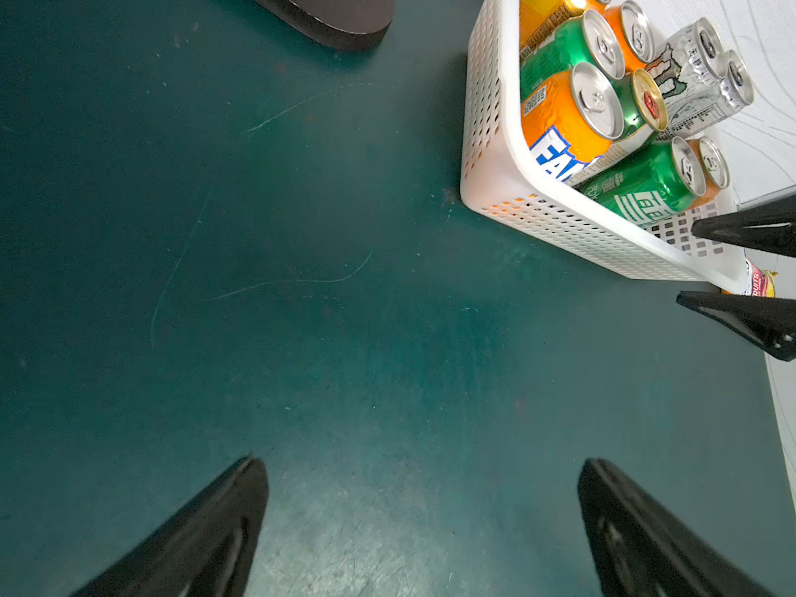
**Question:** 400 millimetres forward along the gripper axis — would that still leave it short of the orange can located at [573, 117]?
**Answer:** no

**Question:** The green can located at [649, 187] sits on which side of the fingers, left or right?
**Answer:** right

**Question:** Give the fingertip-relative position of the white basket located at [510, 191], gripper frame.
**Answer:** 64 millimetres right / 36 millimetres up / 191 millimetres forward

**Question:** Align with the orange can located at [573, 117]: left or right?
**Answer:** right

**Question:** What's the depth of the green can located at [649, 187] in this frame?
**Answer:** 286 millimetres

